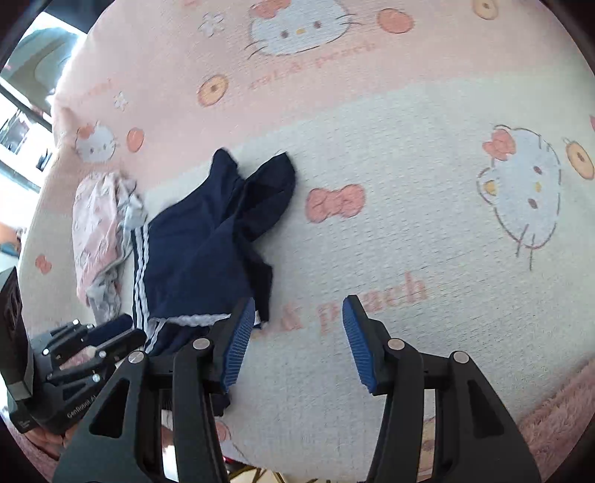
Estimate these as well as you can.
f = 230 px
The estimated depth of point <315, 305> from the camera is 7.3 inches.
The estimated depth of point <335, 306> from the camera is 7.1 inches.
The estimated depth of point <134, 376> from the camera is 2.4 inches.
The estimated depth of point <186, 158> from the camera is 13.4 inches.
The estimated depth of point <272, 198> from the camera is 8.8 inches.
The estimated depth of point <392, 197> from the camera is 7.4 inches.
The z-distance from the camera to point <303, 162> is 9.5 inches.
The Euclidean distance from point <392, 197> to point <303, 162> measures 4.2 inches.
